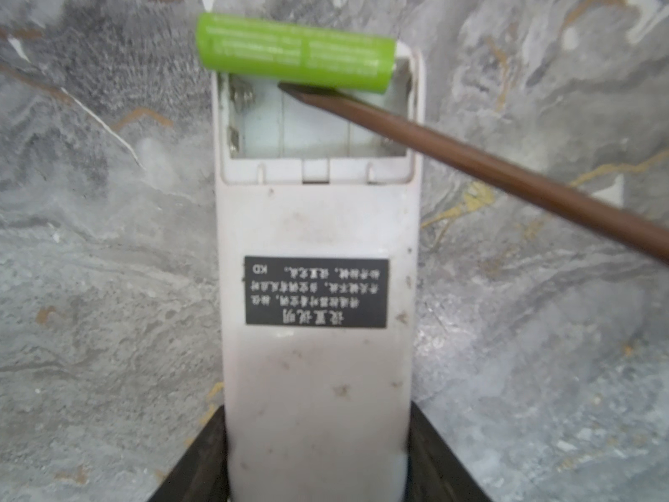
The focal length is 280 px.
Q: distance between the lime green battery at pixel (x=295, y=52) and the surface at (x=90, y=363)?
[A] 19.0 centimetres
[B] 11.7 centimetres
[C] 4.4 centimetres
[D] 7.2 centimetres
B
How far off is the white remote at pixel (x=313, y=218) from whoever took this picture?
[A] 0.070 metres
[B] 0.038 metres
A
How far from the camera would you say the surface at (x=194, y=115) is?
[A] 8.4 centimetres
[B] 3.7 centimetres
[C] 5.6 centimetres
A
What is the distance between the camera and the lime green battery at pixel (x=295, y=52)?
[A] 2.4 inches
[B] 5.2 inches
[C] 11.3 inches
A
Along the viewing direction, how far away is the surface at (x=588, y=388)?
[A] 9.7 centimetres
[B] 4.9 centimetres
A
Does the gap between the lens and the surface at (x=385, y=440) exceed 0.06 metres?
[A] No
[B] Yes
B
